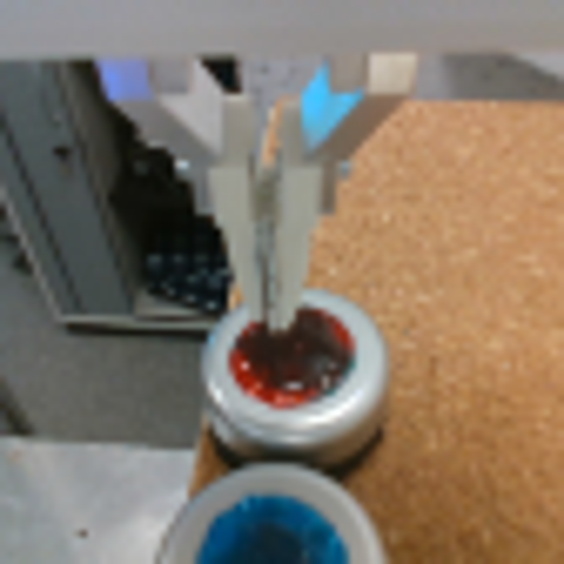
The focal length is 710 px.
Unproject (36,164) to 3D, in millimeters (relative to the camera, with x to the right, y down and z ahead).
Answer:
(-561, -265, 1582)

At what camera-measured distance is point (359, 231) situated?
0.346 meters

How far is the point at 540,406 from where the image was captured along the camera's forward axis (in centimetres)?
27.9

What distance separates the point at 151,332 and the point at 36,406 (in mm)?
357

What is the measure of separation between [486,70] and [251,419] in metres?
0.967

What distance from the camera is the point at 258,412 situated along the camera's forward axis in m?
0.240

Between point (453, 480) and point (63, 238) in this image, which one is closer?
point (453, 480)

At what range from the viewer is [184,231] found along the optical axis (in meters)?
2.038

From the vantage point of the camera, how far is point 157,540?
714 mm

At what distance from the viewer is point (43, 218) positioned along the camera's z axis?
1.704 metres

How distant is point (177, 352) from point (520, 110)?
5.412 ft

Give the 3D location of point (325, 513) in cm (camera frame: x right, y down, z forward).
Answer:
(1.1, 7.0, 21.6)

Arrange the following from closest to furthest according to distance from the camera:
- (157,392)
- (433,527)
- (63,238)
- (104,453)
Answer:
1. (433,527)
2. (104,453)
3. (63,238)
4. (157,392)

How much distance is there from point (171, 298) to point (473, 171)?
5.268 feet

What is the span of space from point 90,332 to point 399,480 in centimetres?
187.0

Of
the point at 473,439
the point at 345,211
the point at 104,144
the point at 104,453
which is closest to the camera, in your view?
the point at 473,439

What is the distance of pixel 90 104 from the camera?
1.554 metres

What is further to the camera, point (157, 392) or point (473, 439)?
point (157, 392)

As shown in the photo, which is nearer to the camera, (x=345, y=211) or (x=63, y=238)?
(x=345, y=211)

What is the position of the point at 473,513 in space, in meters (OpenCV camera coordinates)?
(0.065, 0.082, 0.253)

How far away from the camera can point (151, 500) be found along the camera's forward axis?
742mm

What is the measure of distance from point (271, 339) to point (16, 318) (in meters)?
1.993

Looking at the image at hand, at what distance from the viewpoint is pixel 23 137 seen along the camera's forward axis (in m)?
1.528
